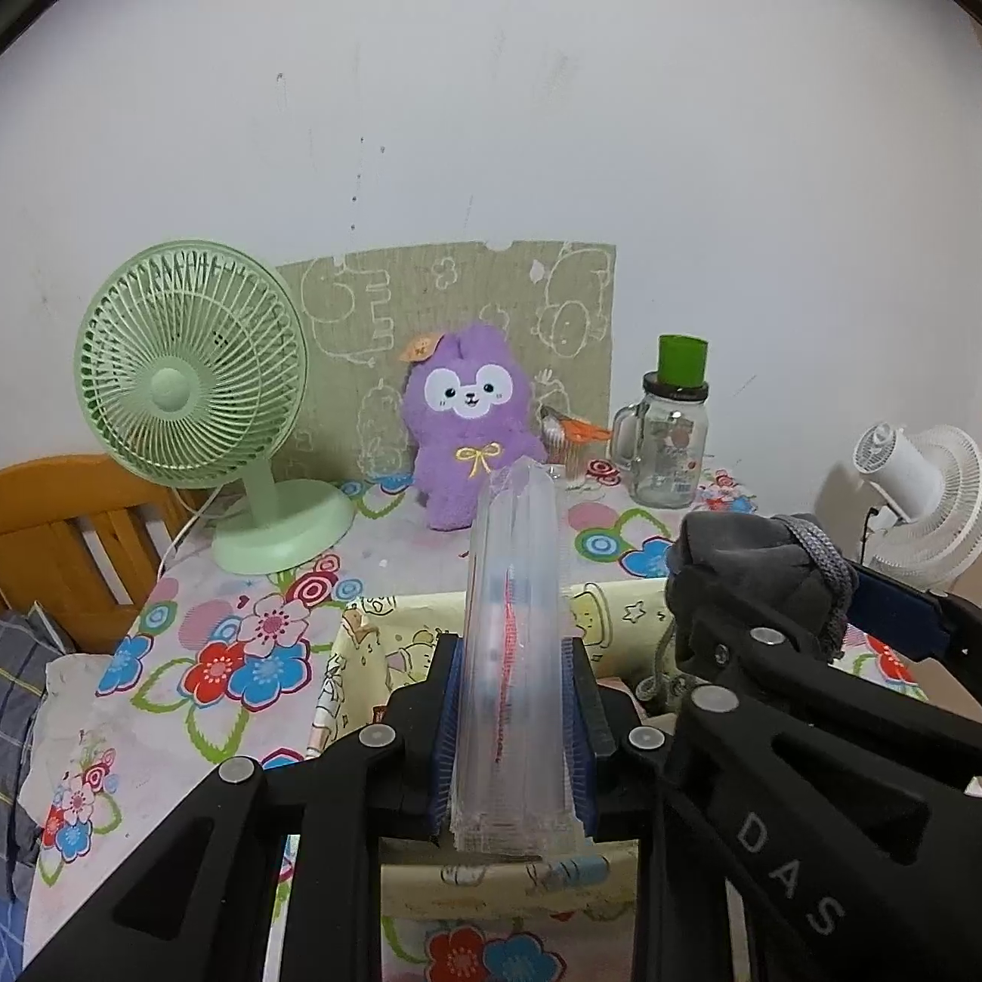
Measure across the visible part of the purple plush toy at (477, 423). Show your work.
Physical size: about 12.2 cm
Edge pixels: (414, 437), (529, 412)
Size in pixels = sqrt((529 - 414)^2 + (437 - 412)^2) = 118 px
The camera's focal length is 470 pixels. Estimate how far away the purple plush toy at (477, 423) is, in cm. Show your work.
Depth = focal length * physical size / size in pixels = 470 * 12.2 / 118 = 48.6 cm
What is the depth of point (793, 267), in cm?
48.8
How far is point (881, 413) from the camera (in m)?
0.634
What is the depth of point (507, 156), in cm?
39.6
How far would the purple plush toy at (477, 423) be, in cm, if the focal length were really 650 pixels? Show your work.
Depth = focal length * physical size / size in pixels = 650 * 12.2 / 118 = 67.2 cm
